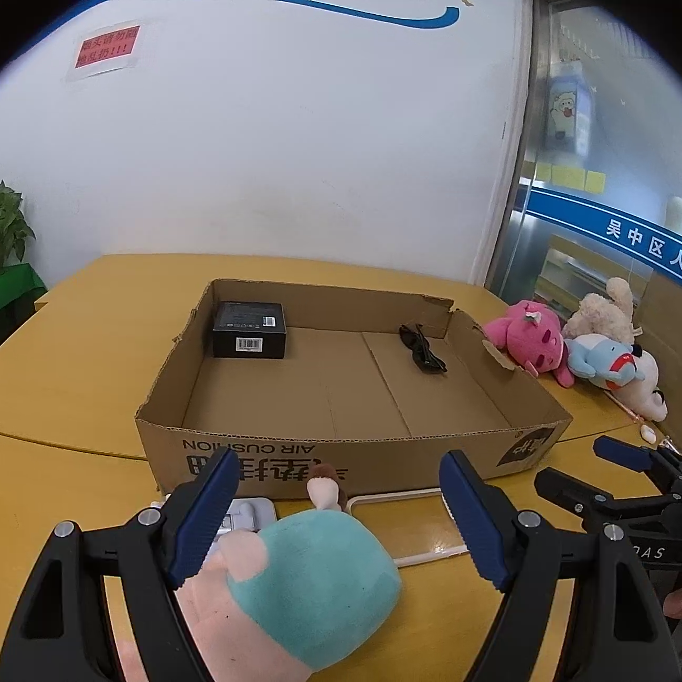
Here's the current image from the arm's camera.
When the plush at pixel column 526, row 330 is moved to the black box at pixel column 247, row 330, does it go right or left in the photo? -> Left.
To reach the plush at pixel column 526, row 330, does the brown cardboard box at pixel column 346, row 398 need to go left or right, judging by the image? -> Right.
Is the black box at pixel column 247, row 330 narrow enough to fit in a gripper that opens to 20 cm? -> Yes.
